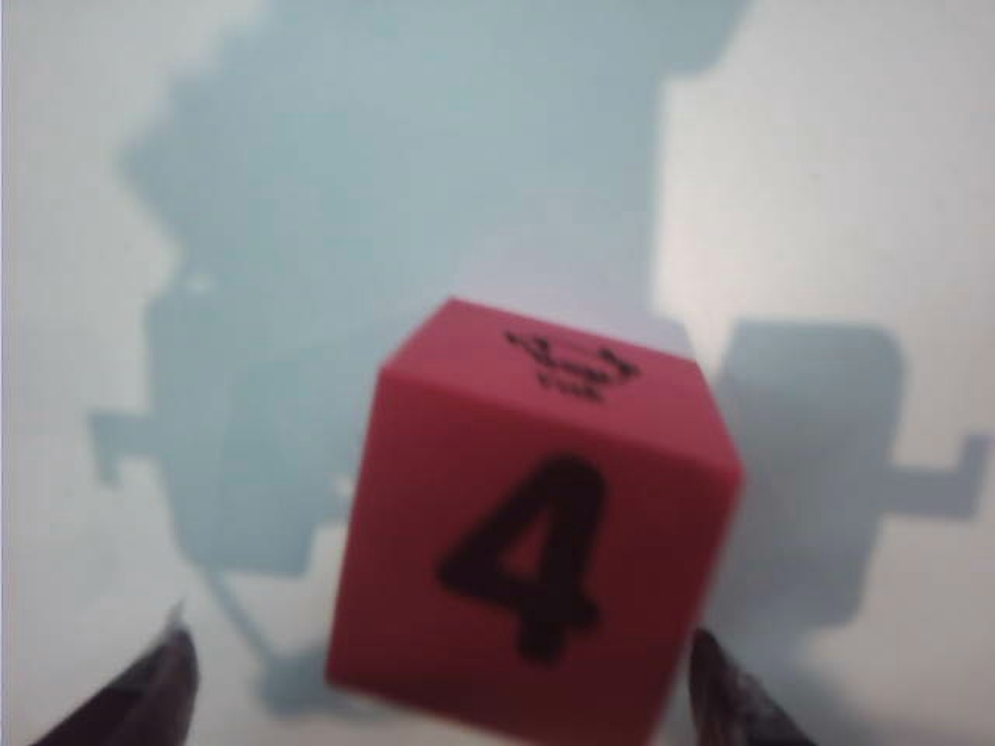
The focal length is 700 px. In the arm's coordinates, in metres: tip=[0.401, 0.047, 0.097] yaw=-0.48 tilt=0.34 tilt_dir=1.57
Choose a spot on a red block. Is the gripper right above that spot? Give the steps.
Red block: at (551, 477)
Going straight down, the gripper lands at: (458, 603)
Gap right in the image ≈ 0.013 m
Gap up in the image ≈ 0.020 m
Image right, in the arm's axes = (cos(yaw), sin(yaw)) = (cos(-0.48), sin(-0.48)) = (0.887, -0.462)
Image up, in the arm's axes = (-sin(yaw), cos(yaw)) = (0.462, 0.887)
Move = gap right × image right + gap up × image up = 0.013 × (0.887, -0.462) + 0.020 × (0.462, 0.887) = (0.021, 0.012) m
Target = tip + move = (0.401, 0.047) + (0.021, 0.012) = (0.422, 0.059) m
Distance to move = √(0.021² + 0.012²) = 0.024 m
Lined up (within 0.02 m)? 0.024 ≥ 0.02, so no
